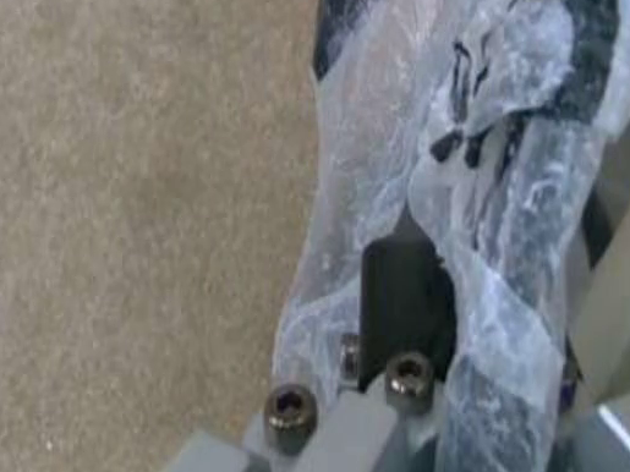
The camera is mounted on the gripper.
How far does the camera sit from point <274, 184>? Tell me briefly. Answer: Relative to the camera, point <274, 184> sits at a depth of 16.9 inches.
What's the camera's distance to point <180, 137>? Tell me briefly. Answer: The camera is separated from point <180, 137> by 17.4 inches.
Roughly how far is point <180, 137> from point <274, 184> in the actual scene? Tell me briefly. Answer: The segment joining point <180, 137> and point <274, 184> has a length of 2.9 inches.
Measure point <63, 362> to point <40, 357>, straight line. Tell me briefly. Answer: Measured point to point, point <63, 362> and point <40, 357> are 0.6 inches apart.
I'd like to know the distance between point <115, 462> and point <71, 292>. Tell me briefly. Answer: Point <115, 462> and point <71, 292> are 3.7 inches apart.
